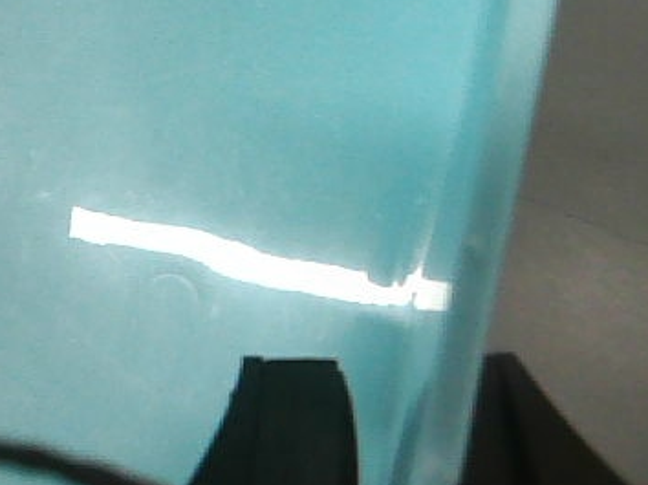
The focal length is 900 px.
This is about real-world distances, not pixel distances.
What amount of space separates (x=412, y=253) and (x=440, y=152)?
0.079 feet

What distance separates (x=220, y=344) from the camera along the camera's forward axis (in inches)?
8.14

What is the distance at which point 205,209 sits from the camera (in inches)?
7.95

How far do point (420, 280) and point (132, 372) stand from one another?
6.7cm

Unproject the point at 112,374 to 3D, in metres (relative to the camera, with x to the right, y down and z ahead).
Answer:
(-0.046, 0.029, 0.205)

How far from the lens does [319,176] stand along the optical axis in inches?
7.94

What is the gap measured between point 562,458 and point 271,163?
0.406 ft

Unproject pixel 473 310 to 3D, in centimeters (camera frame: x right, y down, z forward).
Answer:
(3.2, 1.5, 19.8)

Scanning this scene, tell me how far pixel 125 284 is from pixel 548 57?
0.163m

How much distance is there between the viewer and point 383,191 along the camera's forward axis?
0.679ft

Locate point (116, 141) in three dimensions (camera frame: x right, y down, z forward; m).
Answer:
(-0.045, -0.022, 0.201)

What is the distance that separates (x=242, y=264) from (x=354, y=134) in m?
0.038

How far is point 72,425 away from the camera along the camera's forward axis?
205mm

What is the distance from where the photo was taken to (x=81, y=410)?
0.674 feet

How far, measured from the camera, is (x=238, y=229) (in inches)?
7.99

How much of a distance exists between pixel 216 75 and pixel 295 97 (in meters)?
0.018

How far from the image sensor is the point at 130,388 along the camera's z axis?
0.206m

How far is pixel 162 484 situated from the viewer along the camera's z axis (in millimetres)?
212
